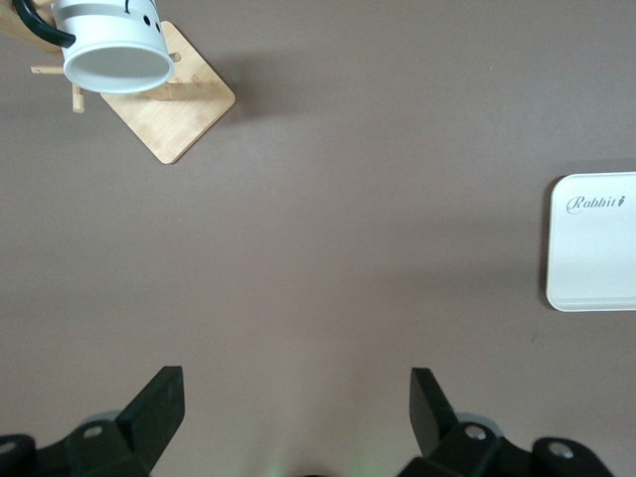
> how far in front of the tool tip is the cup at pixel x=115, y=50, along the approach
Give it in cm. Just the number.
18.3
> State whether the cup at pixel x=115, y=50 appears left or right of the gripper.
left
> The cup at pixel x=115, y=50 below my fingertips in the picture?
no
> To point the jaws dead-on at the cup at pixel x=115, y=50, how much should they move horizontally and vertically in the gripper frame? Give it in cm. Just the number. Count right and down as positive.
-16.7, -21.3
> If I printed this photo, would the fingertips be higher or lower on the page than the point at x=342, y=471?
higher
